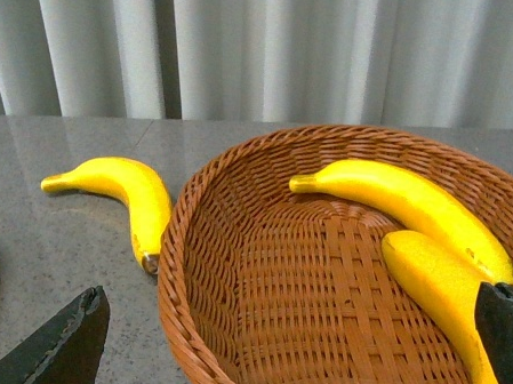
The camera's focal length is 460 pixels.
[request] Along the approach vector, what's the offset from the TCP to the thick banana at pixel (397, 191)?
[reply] 24.8 centimetres
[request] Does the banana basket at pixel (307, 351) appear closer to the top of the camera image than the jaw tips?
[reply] no
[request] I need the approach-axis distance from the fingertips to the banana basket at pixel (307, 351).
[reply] 11.3 centimetres
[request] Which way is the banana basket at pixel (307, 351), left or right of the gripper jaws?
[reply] right
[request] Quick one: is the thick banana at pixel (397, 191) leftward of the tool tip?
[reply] no
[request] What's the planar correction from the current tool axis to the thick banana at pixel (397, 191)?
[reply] 11.8 centimetres right, 11.5 centimetres down
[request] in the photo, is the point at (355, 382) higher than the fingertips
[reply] no
